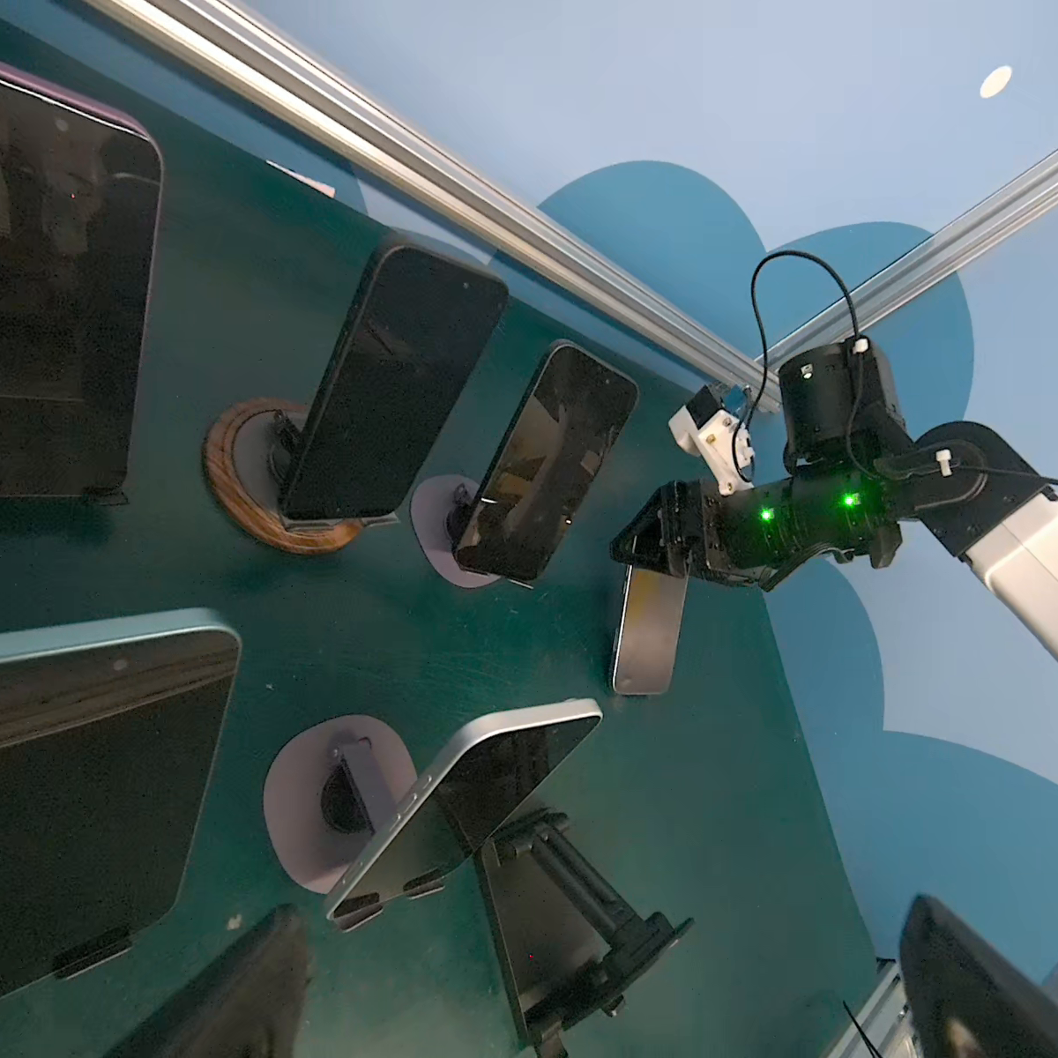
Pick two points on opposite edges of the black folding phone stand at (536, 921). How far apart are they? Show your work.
True size ≈ 10.4 cm
Edge pixels: (479, 873), (623, 995)
Apparent size = √((623 - 479)² + (995 - 873)²) = 189 px
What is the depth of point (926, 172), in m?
0.60
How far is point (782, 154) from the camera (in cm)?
53.3
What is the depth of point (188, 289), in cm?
34.4
